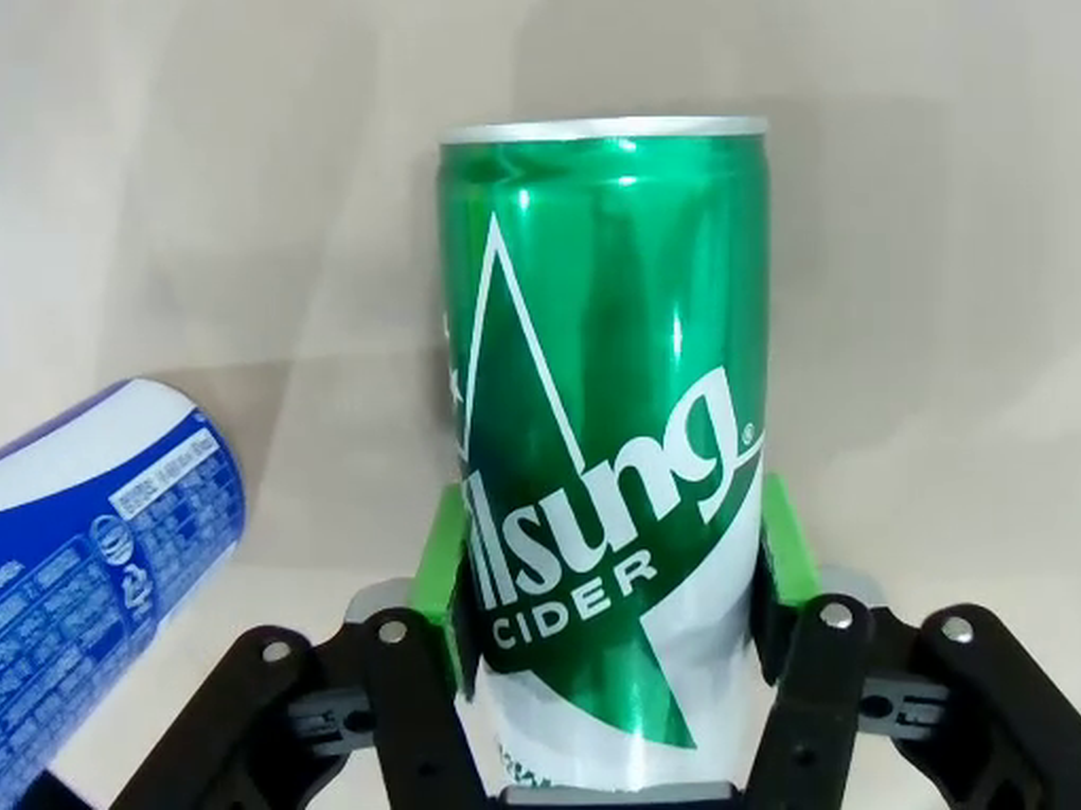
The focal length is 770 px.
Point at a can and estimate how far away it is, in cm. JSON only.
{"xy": [607, 242], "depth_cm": 9.8}
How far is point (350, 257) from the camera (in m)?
0.150
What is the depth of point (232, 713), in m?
0.081
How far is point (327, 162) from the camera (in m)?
0.146
